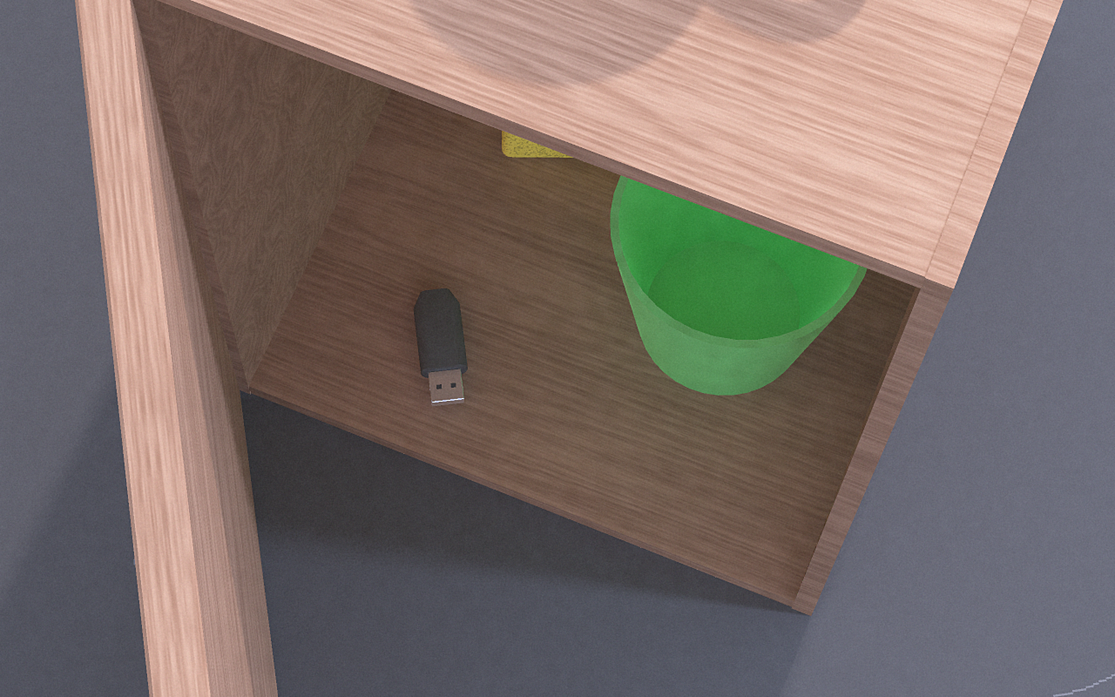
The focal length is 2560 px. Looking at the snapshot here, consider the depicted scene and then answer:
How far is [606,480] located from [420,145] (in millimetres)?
152

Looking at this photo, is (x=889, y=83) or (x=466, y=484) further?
(x=466, y=484)

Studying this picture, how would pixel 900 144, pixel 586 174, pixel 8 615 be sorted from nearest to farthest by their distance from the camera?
1. pixel 900 144
2. pixel 8 615
3. pixel 586 174

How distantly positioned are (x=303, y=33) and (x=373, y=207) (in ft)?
1.033

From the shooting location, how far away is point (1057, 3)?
0.664 metres

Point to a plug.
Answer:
(441, 345)

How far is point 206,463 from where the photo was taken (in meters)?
0.702

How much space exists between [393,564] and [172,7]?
29.4cm

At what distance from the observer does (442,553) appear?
3.051ft

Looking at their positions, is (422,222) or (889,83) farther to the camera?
(422,222)

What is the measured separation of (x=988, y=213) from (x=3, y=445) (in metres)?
0.382

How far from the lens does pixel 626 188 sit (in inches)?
34.87

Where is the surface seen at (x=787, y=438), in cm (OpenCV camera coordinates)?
(8.4, 3.3, 94.1)

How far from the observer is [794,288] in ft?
3.142

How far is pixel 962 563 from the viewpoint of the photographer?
0.933m

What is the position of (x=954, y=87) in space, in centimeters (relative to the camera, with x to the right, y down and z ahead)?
(10.2, -6.7, 65.5)

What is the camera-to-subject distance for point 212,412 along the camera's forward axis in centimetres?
75.9

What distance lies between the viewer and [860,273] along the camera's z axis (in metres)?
0.874
